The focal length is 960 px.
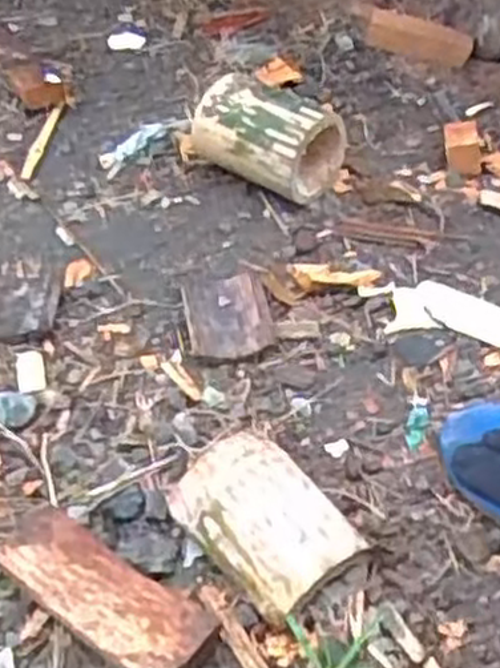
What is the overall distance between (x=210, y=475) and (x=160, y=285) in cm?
26.1

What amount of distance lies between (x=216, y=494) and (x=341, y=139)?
17.31 inches

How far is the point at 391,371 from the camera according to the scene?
82.1 centimetres

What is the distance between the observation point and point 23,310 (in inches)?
33.08

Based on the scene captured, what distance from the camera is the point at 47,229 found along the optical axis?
0.940m

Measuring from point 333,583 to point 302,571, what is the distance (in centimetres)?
2.9

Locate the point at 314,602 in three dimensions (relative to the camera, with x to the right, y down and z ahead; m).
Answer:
(0.043, 0.175, 0.648)

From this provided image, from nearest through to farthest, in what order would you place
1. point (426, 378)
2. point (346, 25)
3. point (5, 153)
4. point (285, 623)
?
point (285, 623), point (426, 378), point (5, 153), point (346, 25)

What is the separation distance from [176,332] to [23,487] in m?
0.196

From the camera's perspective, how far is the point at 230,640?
64.0 centimetres

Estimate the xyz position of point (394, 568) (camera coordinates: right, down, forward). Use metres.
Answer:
(0.101, 0.163, 0.682)

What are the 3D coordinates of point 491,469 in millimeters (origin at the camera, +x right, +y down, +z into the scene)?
(178, 99, 712)

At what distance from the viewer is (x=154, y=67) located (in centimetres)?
118.9

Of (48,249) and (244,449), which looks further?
(48,249)

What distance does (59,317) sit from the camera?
84.6cm

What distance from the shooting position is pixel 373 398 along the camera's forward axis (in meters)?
0.801

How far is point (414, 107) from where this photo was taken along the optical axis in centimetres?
115.8

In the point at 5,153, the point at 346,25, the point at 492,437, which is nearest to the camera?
the point at 492,437

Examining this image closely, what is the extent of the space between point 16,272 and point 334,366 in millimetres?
307

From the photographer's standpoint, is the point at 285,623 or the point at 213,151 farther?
the point at 213,151

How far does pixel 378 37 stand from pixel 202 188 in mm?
422

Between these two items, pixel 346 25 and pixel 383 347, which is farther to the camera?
pixel 346 25

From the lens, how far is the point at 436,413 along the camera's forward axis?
0.790 m
